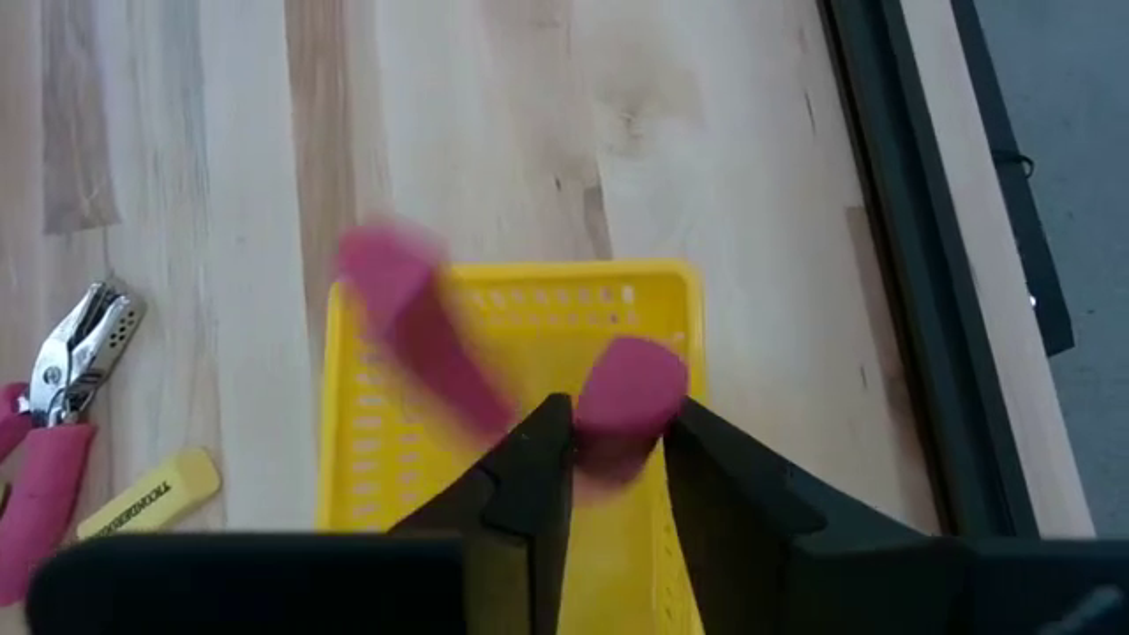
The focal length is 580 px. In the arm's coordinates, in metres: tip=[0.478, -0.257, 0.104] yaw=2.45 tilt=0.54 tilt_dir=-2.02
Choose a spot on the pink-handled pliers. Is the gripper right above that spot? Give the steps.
Pink-handled pliers: pixel (44, 404)
Spot straight below the gripper: (620, 416)
Error right in the image ≈ -0.251 m
Error up in the image ≈ 0.005 m
Image right, in the arm's axes = (cos(yaw), sin(yaw)) = (cos(2.45), sin(2.45)) = (-0.770, 0.638)
Image up, in the arm's axes = (-sin(yaw), cos(yaw)) = (-0.638, -0.770)
Move = error right · image right + error up · image up = -0.251 · (-0.770, 0.638) + 0.005 · (-0.638, -0.770) = (0.190, -0.164) m
New position = tip + move = (0.478, -0.257) + (0.190, -0.164) = (0.668, -0.421) m
Distance to move = √(0.190² + (-0.164)²) = 0.251 m
Lined up (within 0.02 m)? 0.251 ≥ 0.02, so no
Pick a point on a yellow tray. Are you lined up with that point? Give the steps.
Yellow tray: pixel (547, 311)
Spot straight below the gripper: (620, 416)
Error right in the image ≈ -0.030 m
Error up in the image ≈ 0.038 m
Image right, in the arm's axes = (cos(yaw), sin(yaw)) = (cos(2.45), sin(2.45)) = (-0.770, 0.638)
Image up, in the arm's axes = (-sin(yaw), cos(yaw)) = (-0.638, -0.770)
Move = error right · image right + error up · image up = -0.030 · (-0.770, 0.638) + 0.038 · (-0.638, -0.770) = (-0.001, -0.048) m
New position = tip + move = (0.478, -0.257) + (-0.001, -0.048) = (0.477, -0.305) m
Distance to move = √((-0.001)² + (-0.048)²) = 0.048 m
Lined up (within 0.02 m)? 0.048 ≥ 0.02, so no
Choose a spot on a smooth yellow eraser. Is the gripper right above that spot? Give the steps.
Smooth yellow eraser: pixel (179, 485)
Spot straight below the gripper: (620, 416)
Error right in the image ≈ -0.187 m
Error up in the image ≈ -0.028 m
Image right, in the arm's axes = (cos(yaw), sin(yaw)) = (cos(2.45), sin(2.45)) = (-0.770, 0.638)
Image up, in the arm's axes = (-sin(yaw), cos(yaw)) = (-0.638, -0.770)
Move = error right · image right + error up · image up = -0.187 · (-0.770, 0.638) + (-0.028) · (-0.638, -0.770) = (0.162, -0.098) m
New position = tip + move = (0.478, -0.257) + (0.162, -0.098) = (0.640, -0.355) m
Distance to move = √(0.162² + (-0.098)²) = 0.189 m
Lined up (within 0.02 m)? 0.189 ≥ 0.02, so no
